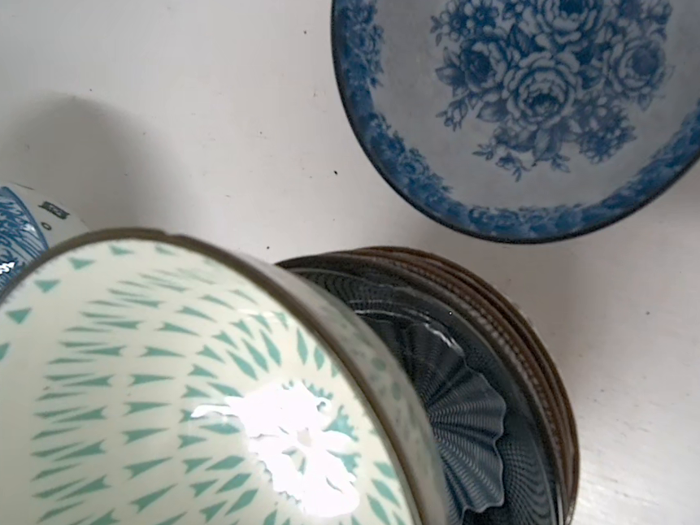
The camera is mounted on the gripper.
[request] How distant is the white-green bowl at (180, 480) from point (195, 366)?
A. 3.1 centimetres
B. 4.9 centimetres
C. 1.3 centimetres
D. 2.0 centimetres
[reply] A
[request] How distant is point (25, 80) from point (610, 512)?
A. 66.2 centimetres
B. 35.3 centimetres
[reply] B
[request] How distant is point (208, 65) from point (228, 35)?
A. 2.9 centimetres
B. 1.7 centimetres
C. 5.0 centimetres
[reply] B
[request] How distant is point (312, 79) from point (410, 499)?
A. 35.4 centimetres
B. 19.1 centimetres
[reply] B
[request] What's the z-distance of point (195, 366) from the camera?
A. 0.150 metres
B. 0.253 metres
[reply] A
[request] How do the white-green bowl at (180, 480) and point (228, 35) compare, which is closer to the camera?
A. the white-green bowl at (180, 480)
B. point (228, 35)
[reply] A
